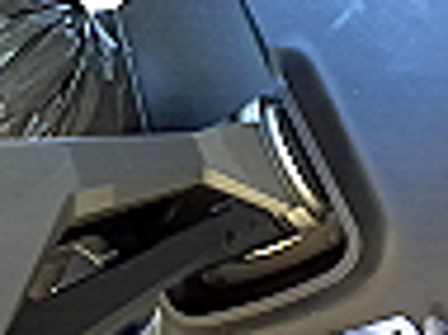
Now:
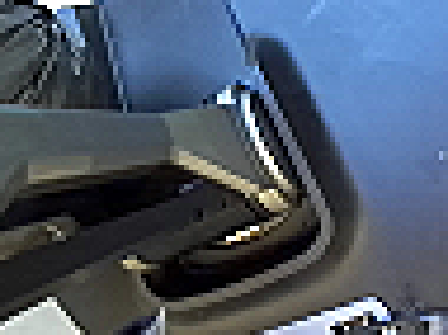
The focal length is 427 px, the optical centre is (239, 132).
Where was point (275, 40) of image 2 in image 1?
[299, 51]
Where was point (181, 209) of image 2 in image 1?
[213, 233]
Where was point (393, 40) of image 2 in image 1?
[421, 52]
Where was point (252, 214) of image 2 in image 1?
[280, 233]
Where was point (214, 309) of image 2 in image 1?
[236, 325]
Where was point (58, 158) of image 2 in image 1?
[95, 187]
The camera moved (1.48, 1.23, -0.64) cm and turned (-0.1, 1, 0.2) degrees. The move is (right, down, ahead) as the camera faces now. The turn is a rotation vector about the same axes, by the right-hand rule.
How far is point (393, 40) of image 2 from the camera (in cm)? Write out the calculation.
Match in image 1: (421, 52)
Lens distortion: small
Without the rotation = (421, 52) rotated by (0.1, -1, -0.2) degrees = (412, 51)
Shift in x = 412 − 393 = 19 px
Pixels from centre = 412 − 239 = 173 px
Depth = (focal length × move right − pixels from centre × move ahead) / shift = (427 × 1.48 − 173 × (-0.64)) / 19 = (631.96 − (-110.72)) / 19 = 742.68 / 19 = 39.1 cm
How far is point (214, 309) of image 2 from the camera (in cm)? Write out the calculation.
Match in image 1: (236, 325)
Lens distortion: small
Without the rotation = (236, 325) rotated by (0.1, -1, -0.2) degrees = (229, 324)
Shift in x = 229 − 214 = 15 px
Pixels from centre = 229 − 239 = -10 px
Depth = (focal length × move right − pixels from centre × move ahead) / shift = (427 × 1.48 − (-10) × (-0.64)) / 15 = (631.96 − 6.4) / 15 = 625.56 / 15 = 41.7 cm
